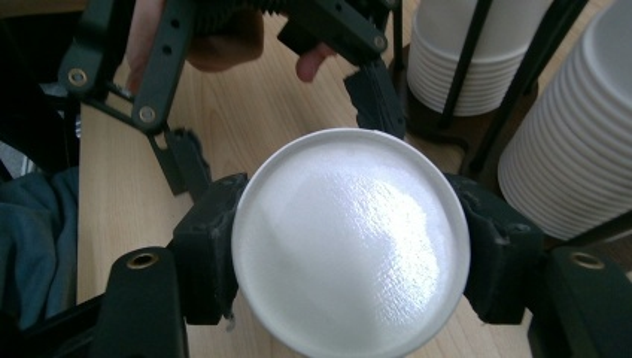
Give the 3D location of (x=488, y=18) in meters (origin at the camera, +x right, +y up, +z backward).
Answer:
(0.088, 0.082, -0.164)

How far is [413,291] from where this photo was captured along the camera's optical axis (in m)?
0.072

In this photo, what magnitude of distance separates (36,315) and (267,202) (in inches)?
8.73

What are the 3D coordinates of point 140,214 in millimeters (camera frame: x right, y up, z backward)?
(-133, -27, -247)

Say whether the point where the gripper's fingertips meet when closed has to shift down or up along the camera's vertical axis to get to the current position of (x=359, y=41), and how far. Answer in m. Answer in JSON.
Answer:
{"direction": "up", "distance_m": 0.064}

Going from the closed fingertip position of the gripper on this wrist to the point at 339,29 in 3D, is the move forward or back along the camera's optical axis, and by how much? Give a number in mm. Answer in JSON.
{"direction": "forward", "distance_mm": 21}

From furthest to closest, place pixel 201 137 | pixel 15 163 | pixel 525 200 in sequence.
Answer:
1. pixel 15 163
2. pixel 201 137
3. pixel 525 200

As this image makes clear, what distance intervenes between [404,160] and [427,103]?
0.171 meters

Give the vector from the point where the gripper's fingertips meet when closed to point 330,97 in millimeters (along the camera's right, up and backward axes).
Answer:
(3, 74, -158)

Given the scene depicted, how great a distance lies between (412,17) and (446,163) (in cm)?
16.1

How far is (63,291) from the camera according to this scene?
21.6 centimetres

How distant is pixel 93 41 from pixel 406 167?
0.422 feet

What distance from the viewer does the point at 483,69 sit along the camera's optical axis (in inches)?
7.40

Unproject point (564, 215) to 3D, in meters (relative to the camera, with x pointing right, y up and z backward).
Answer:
(0.124, -0.018, -0.160)

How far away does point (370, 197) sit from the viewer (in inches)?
3.08

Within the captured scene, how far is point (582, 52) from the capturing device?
122 millimetres

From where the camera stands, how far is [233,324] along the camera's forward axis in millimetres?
197

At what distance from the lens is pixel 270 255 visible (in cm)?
7.6

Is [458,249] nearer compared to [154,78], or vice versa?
[458,249]

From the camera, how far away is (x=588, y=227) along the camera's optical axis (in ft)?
0.525

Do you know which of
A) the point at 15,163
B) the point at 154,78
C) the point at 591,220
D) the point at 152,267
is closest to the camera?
the point at 152,267

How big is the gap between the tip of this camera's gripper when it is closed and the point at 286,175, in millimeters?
36

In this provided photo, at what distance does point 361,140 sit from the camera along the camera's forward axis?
3.16 inches

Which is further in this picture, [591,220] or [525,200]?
[525,200]

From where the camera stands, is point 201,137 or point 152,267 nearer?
point 152,267

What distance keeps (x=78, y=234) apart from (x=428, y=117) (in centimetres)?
27.8

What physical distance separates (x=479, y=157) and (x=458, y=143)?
32 mm
